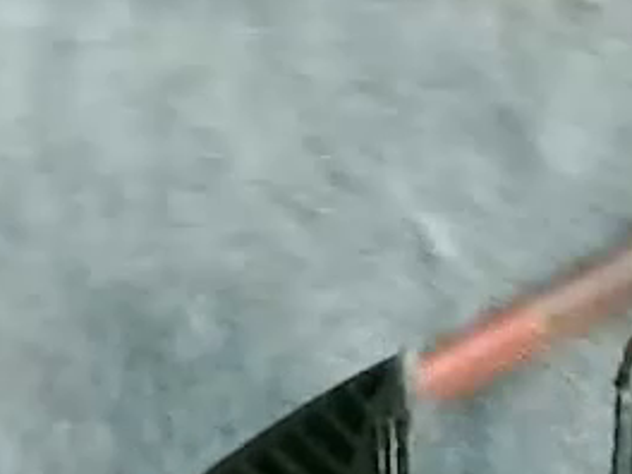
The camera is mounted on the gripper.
Distance from camera to point <123, 53> minus distance to point <487, 53>: what is it (m)? Format: JSON
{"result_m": 0.030}
Estimate, in the real 3D scene, the distance from point <472, 8> to point <123, 53>. (in m) Format: JSON
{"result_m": 0.066}
For this image, determine the depth of point <472, 8>. (in m) Format: JSON
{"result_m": 0.169}
Give an estimate of the distance between point <487, 53> and the copper bolt at pixel <618, 274>. (in m) Format: JSON
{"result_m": 0.041}
From where this photo was taken, how far away is the copper bolt at pixel <618, 274> (m)? Format: JSON
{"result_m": 0.170}
Along the viewing direction, how far away is point <410, 245> (m)? Format: JSON
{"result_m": 0.185}
